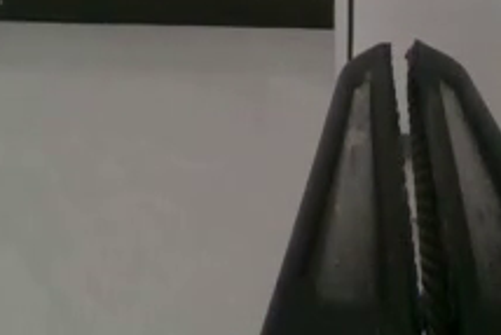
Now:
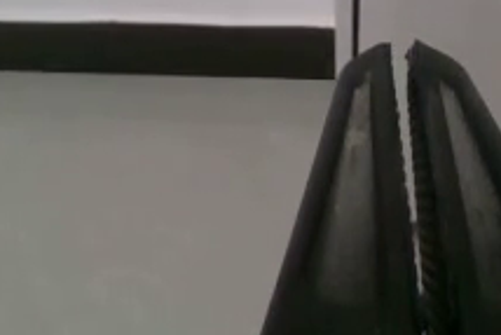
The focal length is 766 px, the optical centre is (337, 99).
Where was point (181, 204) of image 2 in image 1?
[191, 137]
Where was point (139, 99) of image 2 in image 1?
[150, 45]
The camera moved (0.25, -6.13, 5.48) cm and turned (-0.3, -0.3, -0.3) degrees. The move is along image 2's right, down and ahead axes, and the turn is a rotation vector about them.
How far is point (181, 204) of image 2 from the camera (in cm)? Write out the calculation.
In image 1: (191, 137)
Lens distortion: small
Without the rotation = (191, 137) rotated by (0.3, 0.3, 0.3) degrees = (195, 132)
Shift in y = 132 − 204 = -72 px
Pixels from centre = 132 − 99 = 33 px
Depth = (focal length × move down − pixels from centre × move ahead) ÷ shift = (766 × (-6.13) − 33 × 5.48) ÷ (-72) = (-4695.58 − 180.84) ÷ (-72) = -4876.42 ÷ (-72) = 67.7 cm
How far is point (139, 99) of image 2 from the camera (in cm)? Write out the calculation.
In image 1: (150, 45)
Lens distortion: small
Without the rotation = (150, 45) rotated by (0.3, 0.3, 0.3) degrees = (154, 40)
Shift in y = 40 − 99 = -59 px
Pixels from centre = 40 − 99 = -59 px
Depth = (focal length × move down − pixels from centre × move ahead) ÷ shift = (766 × (-6.13) − (-59) × 5.48) ÷ (-59) = (-4695.58 − (-323.32)) ÷ (-59) = -4372.26 ÷ (-59) = 74.1 cm
